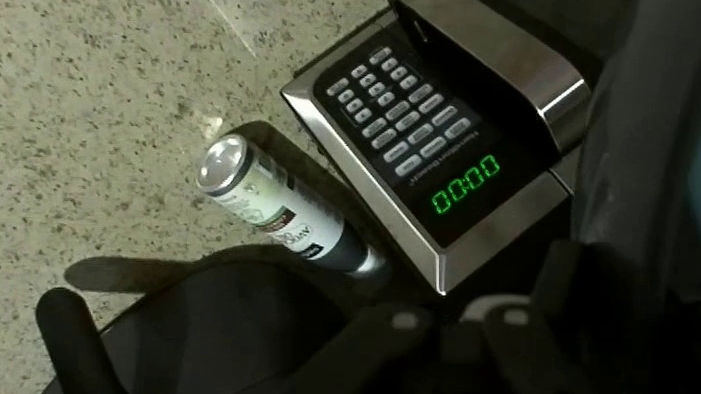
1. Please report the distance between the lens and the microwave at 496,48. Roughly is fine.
42 centimetres
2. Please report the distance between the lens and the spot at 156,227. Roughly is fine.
62 centimetres
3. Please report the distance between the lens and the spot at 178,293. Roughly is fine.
63 centimetres
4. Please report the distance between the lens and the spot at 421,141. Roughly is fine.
45 centimetres
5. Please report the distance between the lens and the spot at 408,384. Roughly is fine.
11 centimetres
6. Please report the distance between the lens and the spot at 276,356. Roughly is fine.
58 centimetres
